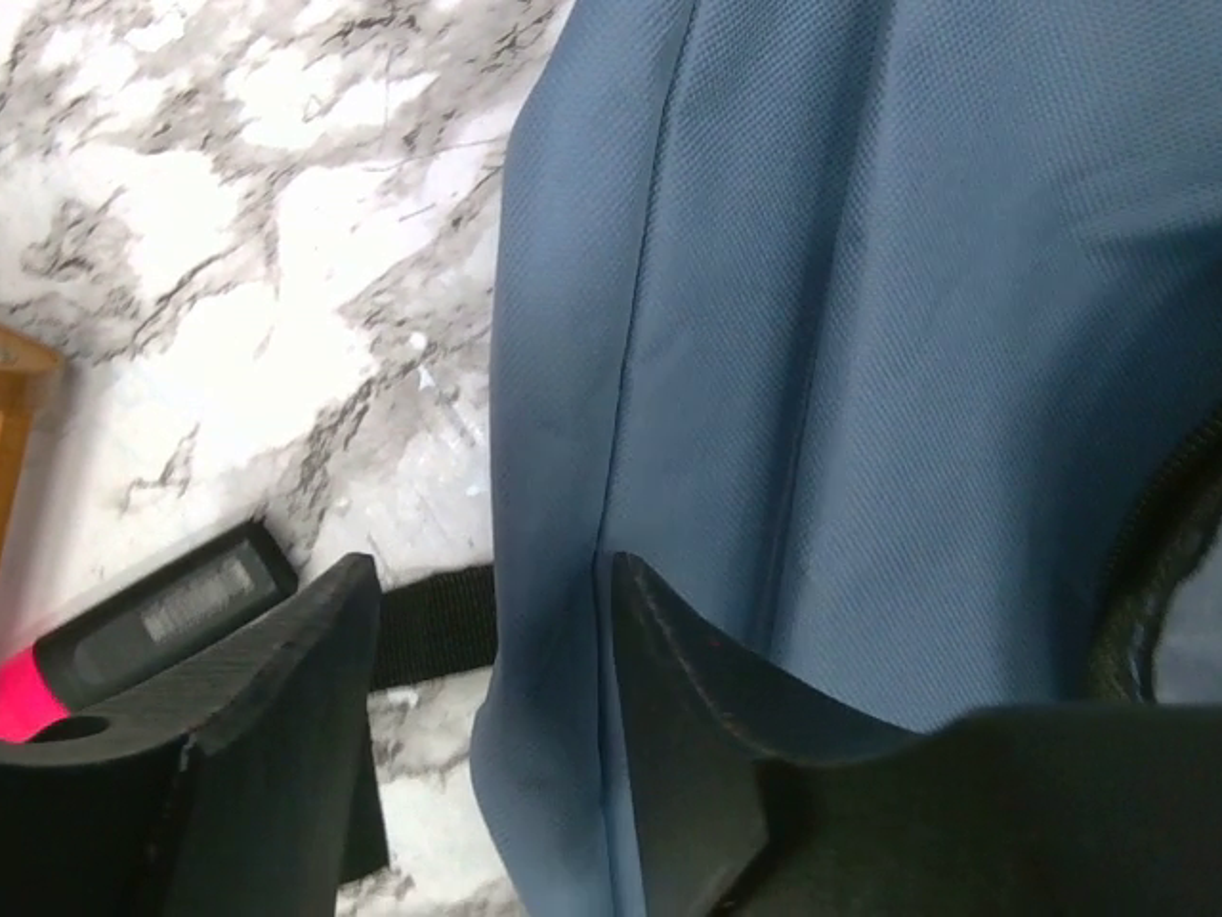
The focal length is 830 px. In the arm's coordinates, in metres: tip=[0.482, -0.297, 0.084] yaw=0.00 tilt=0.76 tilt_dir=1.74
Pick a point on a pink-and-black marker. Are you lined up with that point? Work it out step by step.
Pink-and-black marker: pixel (218, 587)
Going straight down, the gripper lands at: (498, 565)
Offset right in the image ≈ -0.082 m
Offset up in the image ≈ -0.020 m
Image right, in the arm's axes = (cos(yaw), sin(yaw)) = (cos(0.00), sin(0.00)) = (1.000, 0.000)
Image up, in the arm's axes = (-sin(yaw), cos(yaw)) = (0.000, 1.000)
Move = offset right * image right + offset up * image up = -0.082 * (1.000, 0.000) + (-0.020) * (0.000, 1.000) = (-0.082, -0.020) m
Target = tip + move = (0.482, -0.297) + (-0.082, -0.020) = (0.400, -0.317) m
Distance to move = sqrt((-0.082)^2 + (-0.020)^2) = 0.084 m
Lined up (within 0.02 m)? 0.084 >= 0.02, so no
